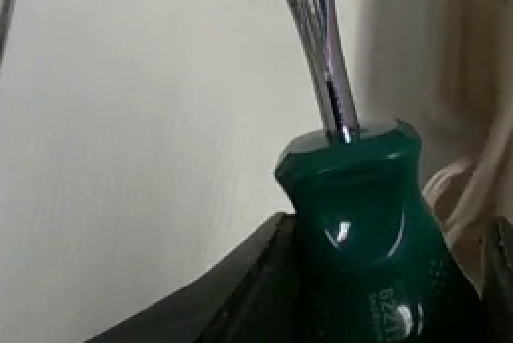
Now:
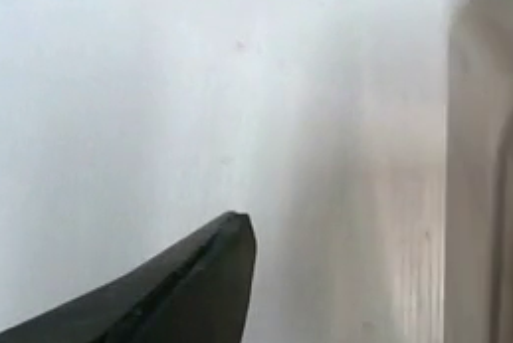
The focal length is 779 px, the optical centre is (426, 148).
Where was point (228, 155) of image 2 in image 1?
[254, 0]
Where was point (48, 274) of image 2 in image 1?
[120, 78]
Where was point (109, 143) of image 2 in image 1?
out of view
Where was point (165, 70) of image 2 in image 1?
out of view
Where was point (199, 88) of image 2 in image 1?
out of view
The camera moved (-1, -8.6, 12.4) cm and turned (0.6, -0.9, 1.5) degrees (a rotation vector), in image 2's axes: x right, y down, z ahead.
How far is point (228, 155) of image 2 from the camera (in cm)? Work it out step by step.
Same point in image 1: (254, 0)
Lens distortion: small
Without the rotation = (254, 0) rotated by (-0.6, 0.9, -1.5) degrees = (263, 13)
Disparity in y = 13 - 155 = -142 px
Pixels from centre = 13 - 148 = -135 px
Depth = (focal length * move down - pixels from centre * move ahead) / disparity = (779 * (-8.6) - (-135) * 12.4) / (-142) = (-6699.4 - (-1674)) / (-142) = -5025.4 / (-142) = 35.4 cm
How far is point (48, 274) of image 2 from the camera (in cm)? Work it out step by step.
Same point in image 1: (120, 78)
Lens distortion: small
Without the rotation = (120, 78) rotated by (-0.6, 0.9, -1.5) degrees = (133, 94)
Disparity in y = 94 - 274 = -180 px
Pixels from centre = 94 - 148 = -54 px
Depth = (focal length * move down - pixels from centre * move ahead) / disparity = (779 * (-8.6) - (-54) * 12.4) / (-180) = (-6699.4 - (-669.6)) / (-180) = -6029.8 / (-180) = 33.5 cm
